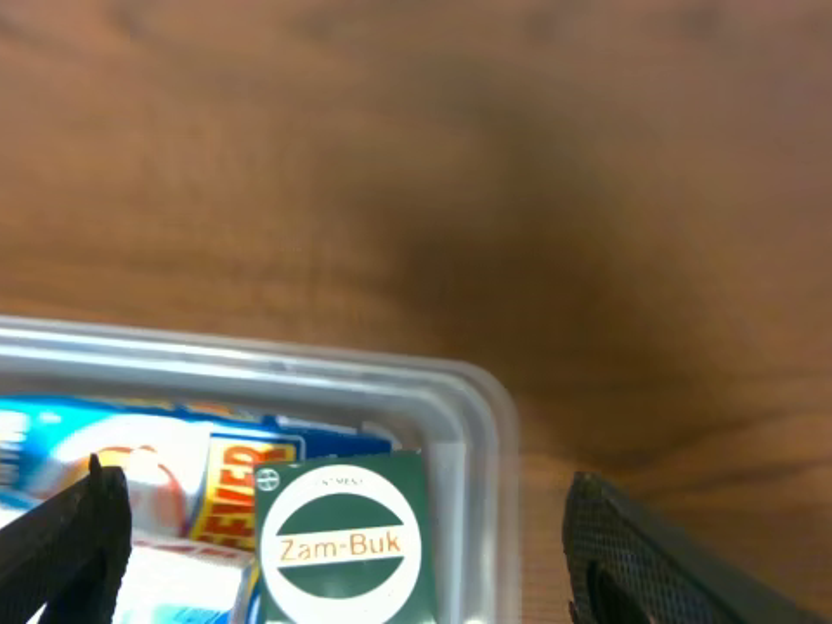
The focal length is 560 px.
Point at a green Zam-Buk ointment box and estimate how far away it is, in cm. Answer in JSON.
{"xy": [342, 505], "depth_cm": 20.8}
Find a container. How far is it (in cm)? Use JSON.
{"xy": [430, 401], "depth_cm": 20.2}
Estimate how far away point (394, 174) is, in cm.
30.9
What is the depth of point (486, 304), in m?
0.290
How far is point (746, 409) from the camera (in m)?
0.278
